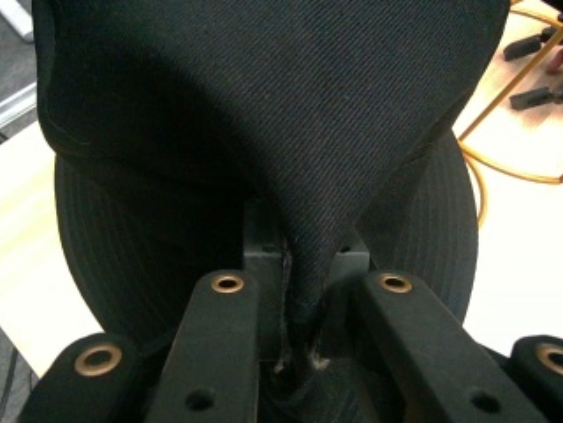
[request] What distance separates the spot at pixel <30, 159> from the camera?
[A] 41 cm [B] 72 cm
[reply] [A]
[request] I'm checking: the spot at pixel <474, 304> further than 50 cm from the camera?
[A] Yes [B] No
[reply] [B]
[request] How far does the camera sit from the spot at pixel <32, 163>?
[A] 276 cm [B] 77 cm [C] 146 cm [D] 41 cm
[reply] [D]
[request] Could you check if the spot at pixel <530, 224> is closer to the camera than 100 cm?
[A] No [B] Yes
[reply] [B]
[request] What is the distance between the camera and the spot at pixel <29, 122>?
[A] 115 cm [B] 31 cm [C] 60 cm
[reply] [A]
